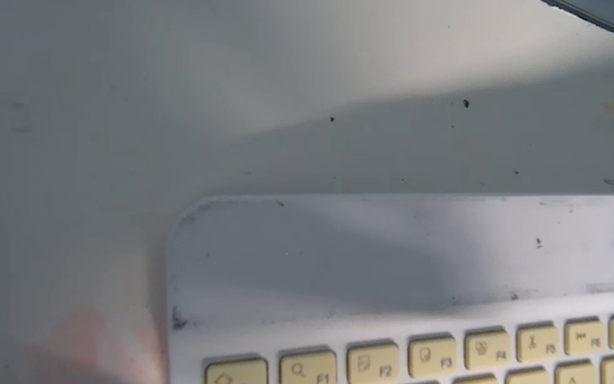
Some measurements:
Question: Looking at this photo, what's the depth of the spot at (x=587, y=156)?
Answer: 17.0 cm.

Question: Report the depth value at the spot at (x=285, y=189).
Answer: 11.3 cm.

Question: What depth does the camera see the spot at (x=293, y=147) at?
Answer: 11.5 cm.

